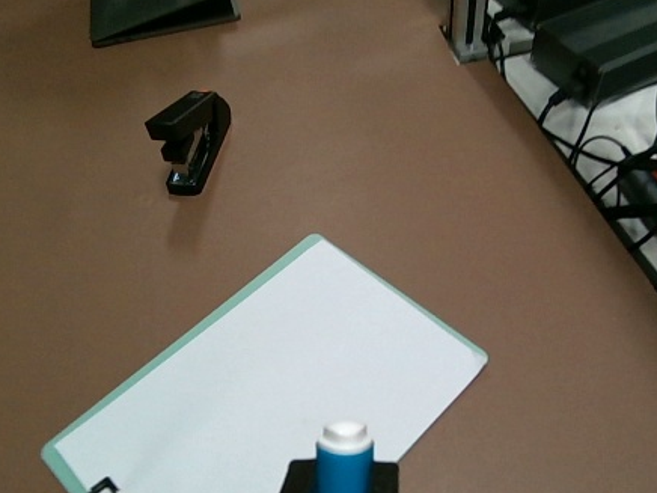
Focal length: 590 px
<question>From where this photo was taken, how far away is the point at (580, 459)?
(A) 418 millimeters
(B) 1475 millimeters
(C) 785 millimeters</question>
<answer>(A) 418 millimeters</answer>
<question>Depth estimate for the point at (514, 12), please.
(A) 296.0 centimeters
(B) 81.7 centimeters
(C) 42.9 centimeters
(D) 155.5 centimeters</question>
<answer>(B) 81.7 centimeters</answer>
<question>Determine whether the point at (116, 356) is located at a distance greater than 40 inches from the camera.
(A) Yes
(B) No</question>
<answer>(B) No</answer>
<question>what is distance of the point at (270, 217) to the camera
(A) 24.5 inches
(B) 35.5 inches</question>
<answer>(A) 24.5 inches</answer>
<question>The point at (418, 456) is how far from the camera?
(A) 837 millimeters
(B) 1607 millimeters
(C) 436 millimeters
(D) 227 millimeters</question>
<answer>(C) 436 millimeters</answer>
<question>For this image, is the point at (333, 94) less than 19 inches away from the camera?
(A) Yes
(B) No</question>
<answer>(B) No</answer>
